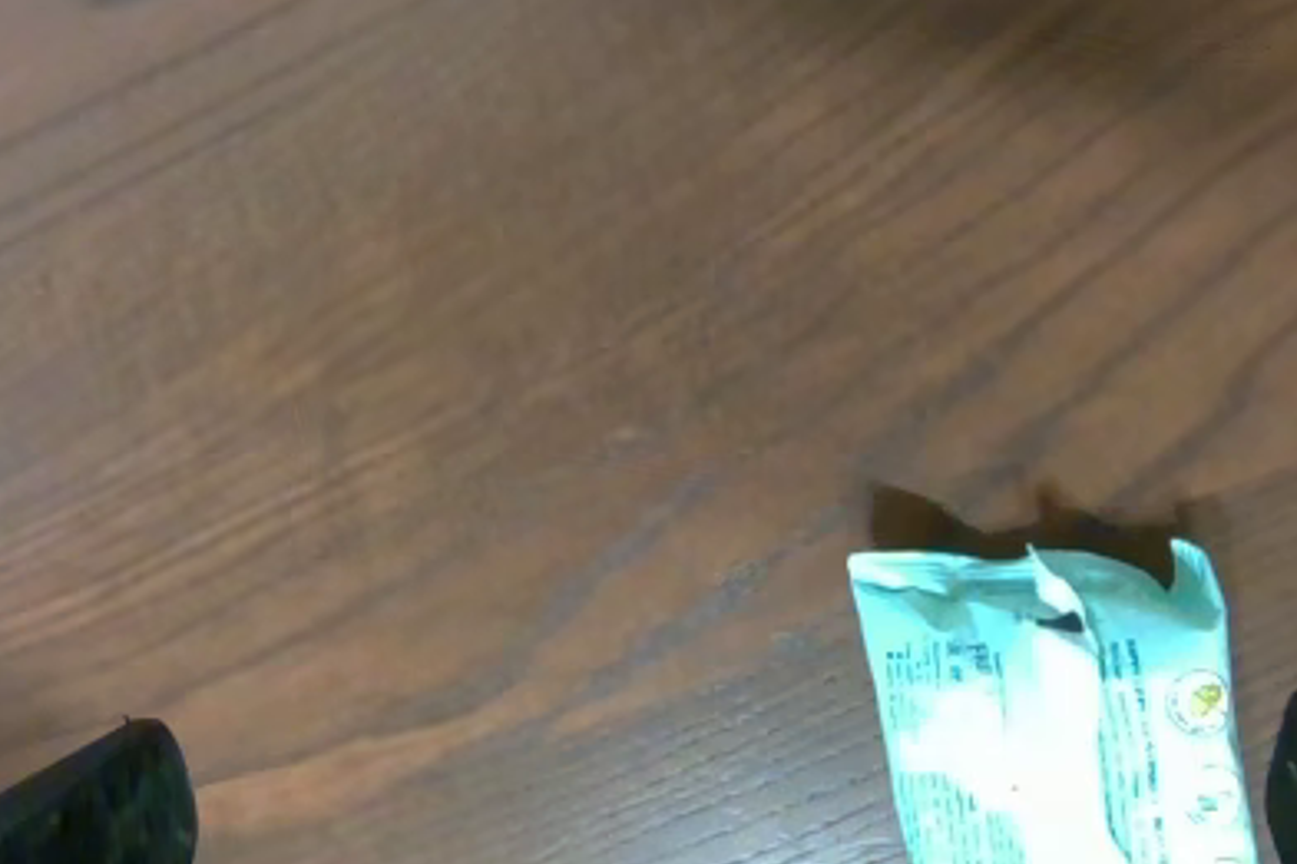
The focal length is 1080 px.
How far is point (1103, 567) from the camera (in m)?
0.23
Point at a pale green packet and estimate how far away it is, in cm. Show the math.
Location: (1050, 667)
Endpoints: (899, 804), (1240, 757)
Span in pixels = √((1240 − 899)² + (804 − 757)²) = 344 px
Real span ≈ 6.9 cm
Distance = focal length × real span ÷ span in pixels = 1080 × 6.9 ÷ 344 = 21.7 cm
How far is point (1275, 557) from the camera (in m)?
0.23
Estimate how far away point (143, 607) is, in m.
0.31
